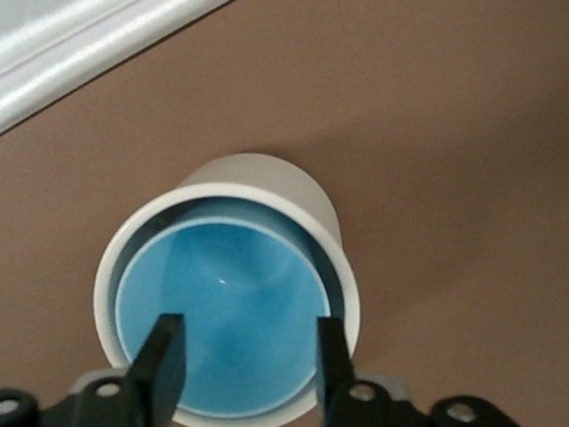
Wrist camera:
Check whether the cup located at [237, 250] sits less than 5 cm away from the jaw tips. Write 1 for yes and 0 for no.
0
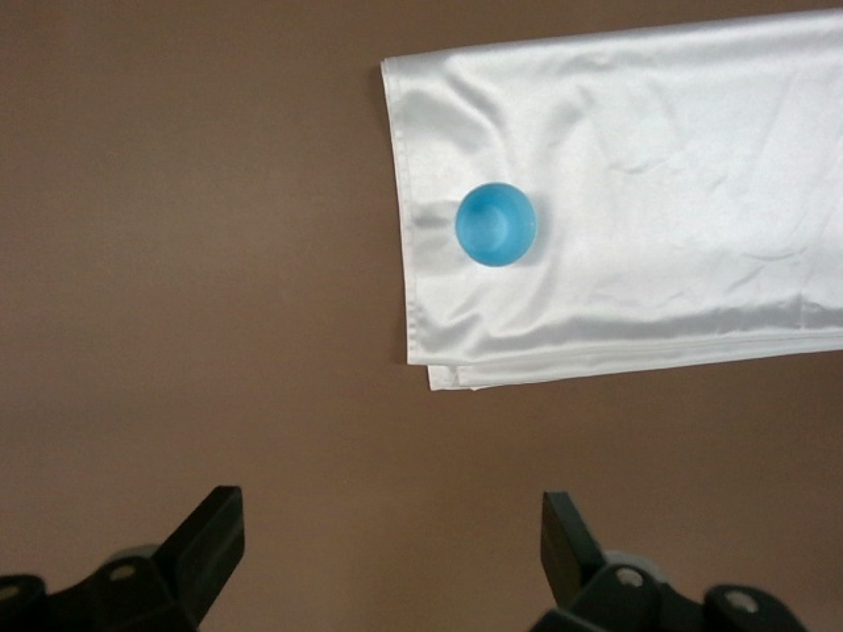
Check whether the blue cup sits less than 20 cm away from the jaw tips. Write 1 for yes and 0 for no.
0
